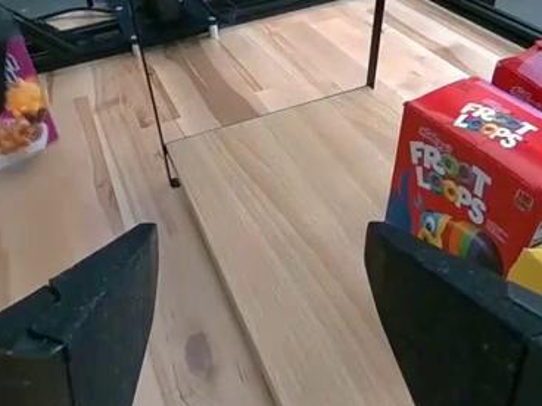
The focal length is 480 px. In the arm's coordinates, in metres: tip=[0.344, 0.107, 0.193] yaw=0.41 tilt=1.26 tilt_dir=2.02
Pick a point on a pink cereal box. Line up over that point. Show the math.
Pink cereal box: at (6, 115)
Spot straight below the gripper: below the image
Offset right in the image ≈ -0.223 m
Offset up in the image ≈ 0.289 m
Image right, in the arm's axes = (cos(yaw), sin(yaw)) = (cos(0.41), sin(0.41)) = (0.917, 0.399)
Image up, in the arm's axes = (-sin(yaw), cos(yaw)) = (-0.399, 0.917)
Move = offset right · image right + offset up · image up = -0.223 · (0.917, 0.399) + 0.289 · (-0.399, 0.917) = (-0.320, 0.176) m
Target = tip + move = (0.344, 0.107) + (-0.320, 0.176) = (0.024, 0.283) m
Distance to move = √((-0.320)² + 0.176²) = 0.365 m
Lined up already (within 0.02 m)? 0.365 ≥ 0.02, so no
